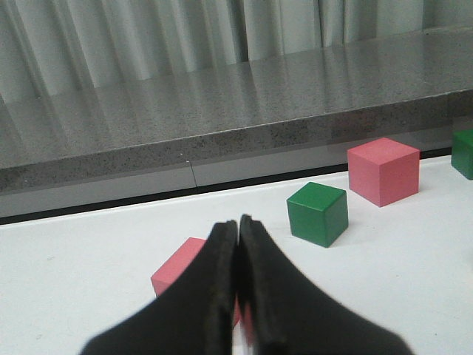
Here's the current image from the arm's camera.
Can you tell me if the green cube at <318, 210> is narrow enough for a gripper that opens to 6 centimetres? No.
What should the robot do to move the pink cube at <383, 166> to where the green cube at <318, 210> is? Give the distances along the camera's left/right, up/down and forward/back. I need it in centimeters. 8.7 to the left, 4.7 down, 4.5 back
